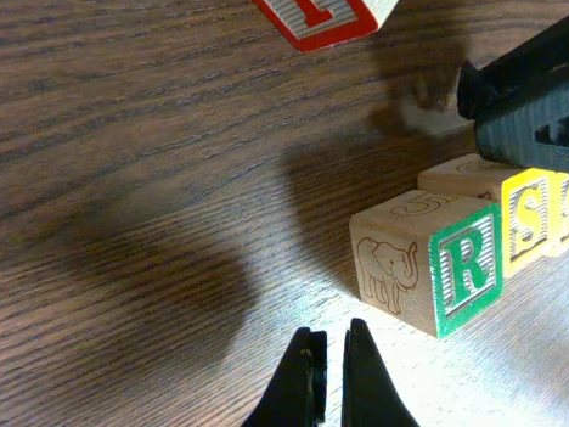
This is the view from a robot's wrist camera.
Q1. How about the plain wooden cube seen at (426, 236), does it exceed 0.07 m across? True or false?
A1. False.

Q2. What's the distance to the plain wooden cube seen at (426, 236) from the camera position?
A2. Close to 9.6 cm.

